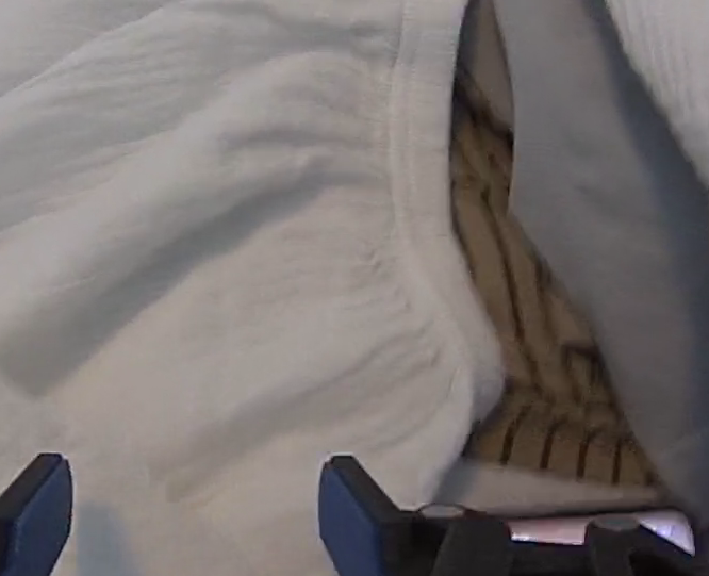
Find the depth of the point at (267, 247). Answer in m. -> 0.228
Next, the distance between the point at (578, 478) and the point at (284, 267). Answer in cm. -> 10.3
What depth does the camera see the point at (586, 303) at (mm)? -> 214
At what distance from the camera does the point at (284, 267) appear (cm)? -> 22.7
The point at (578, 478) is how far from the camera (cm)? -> 21.4
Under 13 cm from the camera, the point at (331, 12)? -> no
